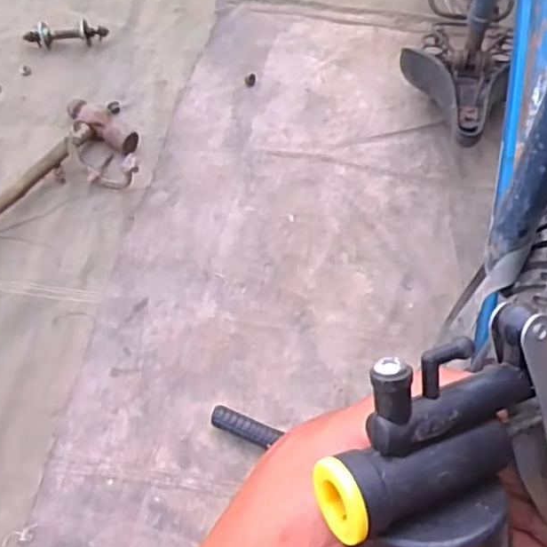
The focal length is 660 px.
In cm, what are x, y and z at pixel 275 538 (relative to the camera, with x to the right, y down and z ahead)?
(0.1, 6.8, 16.3)

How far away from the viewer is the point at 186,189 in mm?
1017

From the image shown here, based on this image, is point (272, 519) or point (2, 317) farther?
point (2, 317)

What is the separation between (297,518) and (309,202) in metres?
0.849

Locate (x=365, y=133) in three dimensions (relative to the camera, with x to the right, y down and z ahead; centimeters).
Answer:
(14.8, -21.6, 105.1)

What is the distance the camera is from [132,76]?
3.660 feet

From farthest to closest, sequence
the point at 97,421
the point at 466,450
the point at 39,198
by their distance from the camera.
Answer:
the point at 39,198 > the point at 97,421 > the point at 466,450

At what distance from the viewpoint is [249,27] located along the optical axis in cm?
116.6

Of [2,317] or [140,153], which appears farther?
[140,153]

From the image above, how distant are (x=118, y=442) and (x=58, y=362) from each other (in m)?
0.145

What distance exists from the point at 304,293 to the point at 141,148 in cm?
34.4

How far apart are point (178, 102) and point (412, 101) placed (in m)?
0.377

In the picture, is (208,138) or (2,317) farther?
(208,138)

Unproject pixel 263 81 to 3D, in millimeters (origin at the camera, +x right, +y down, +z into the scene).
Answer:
(-12, -309, 1115)

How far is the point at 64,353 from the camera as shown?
904 millimetres

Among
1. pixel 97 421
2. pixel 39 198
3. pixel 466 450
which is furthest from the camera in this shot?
pixel 39 198

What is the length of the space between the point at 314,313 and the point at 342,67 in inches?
17.27

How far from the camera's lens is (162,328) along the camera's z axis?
0.911m

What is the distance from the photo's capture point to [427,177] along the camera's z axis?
39.90 inches

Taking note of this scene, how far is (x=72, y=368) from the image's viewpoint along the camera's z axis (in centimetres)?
89.2

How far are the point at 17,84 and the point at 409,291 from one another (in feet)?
2.290

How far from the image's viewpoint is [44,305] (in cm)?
94.0

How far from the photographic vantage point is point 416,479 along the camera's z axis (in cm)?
14.7
